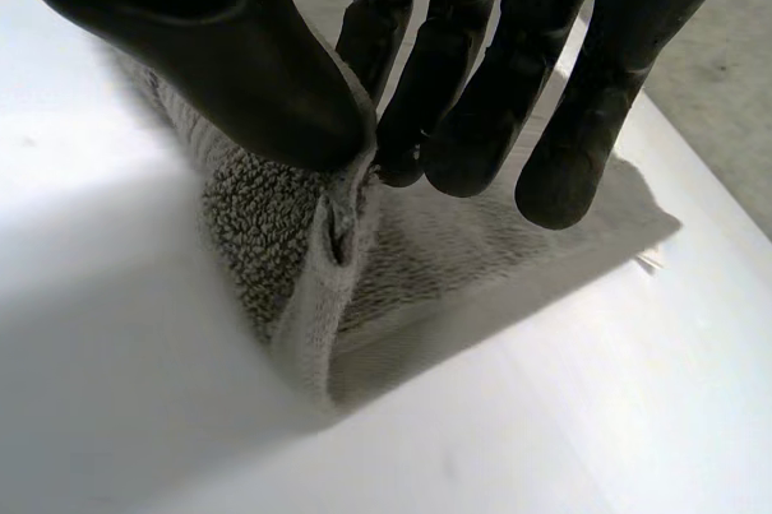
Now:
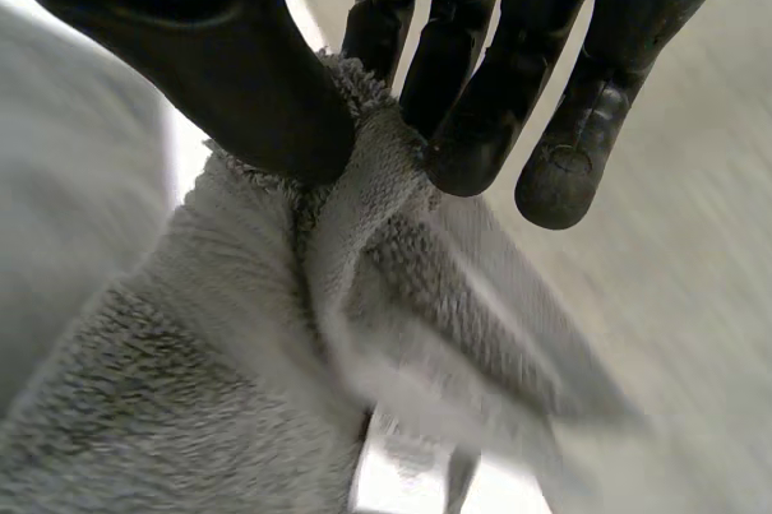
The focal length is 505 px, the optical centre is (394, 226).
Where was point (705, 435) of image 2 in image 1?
out of view
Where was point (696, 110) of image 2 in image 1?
out of view
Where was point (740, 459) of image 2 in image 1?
out of view
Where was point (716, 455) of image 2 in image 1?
out of view
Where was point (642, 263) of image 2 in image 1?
out of view
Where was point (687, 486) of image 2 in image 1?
out of view
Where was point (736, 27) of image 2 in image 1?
out of view
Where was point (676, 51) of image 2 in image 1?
out of view
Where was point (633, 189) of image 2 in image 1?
out of view
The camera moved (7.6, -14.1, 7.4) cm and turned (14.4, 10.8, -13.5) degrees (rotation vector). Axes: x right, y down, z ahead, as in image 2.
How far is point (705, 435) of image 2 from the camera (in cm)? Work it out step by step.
Same point in image 1: out of view, so can't triangulate
Depth by eye ≈ 51.2 cm
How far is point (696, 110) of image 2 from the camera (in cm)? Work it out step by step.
Same point in image 1: out of view, so can't triangulate
Depth by eye ≈ 55.3 cm
